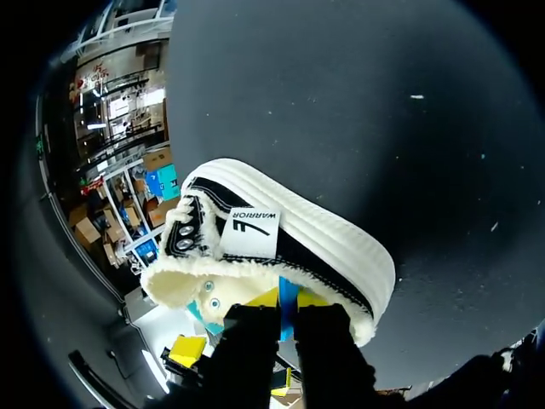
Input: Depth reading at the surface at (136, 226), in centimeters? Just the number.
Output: 223.0
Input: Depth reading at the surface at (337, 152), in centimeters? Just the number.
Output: 10.0
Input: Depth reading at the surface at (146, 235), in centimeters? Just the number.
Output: 236.0
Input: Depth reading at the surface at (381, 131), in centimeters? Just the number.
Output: 7.5
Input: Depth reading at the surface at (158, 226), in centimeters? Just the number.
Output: 248.5
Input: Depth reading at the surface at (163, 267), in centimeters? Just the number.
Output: 8.6
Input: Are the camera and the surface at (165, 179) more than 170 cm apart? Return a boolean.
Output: False
